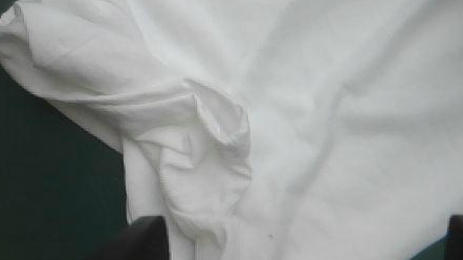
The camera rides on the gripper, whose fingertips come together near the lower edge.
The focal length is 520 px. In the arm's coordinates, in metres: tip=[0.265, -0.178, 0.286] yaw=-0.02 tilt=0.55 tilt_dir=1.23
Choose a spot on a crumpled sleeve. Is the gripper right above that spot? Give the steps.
Crumpled sleeve: at (202, 148)
Going straight down, the gripper lands at: (247, 221)
Gap right in the picture: about -0.026 m
Gap up in the picture: about 0.044 m
Picture right, in the arm's axes = (cos(yaw), sin(yaw)) = (cos(-0.02), sin(-0.02)) = (1.000, -0.020)
Picture up, in the arm's axes = (-sin(yaw), cos(yaw)) = (0.020, 1.000)
Move = gap right * picture right + gap up * picture up = -0.026 * (1.000, -0.020) + 0.044 * (0.020, 1.000) = (-0.025, 0.045) m
Target = tip + move = (0.265, -0.178) + (-0.025, 0.045) = (0.240, -0.133) m
Length of the move = sqrt((-0.025)^2 + 0.045^2) = 0.051 m
Lined up (within 0.02 m)? 0.051 >= 0.02, so no
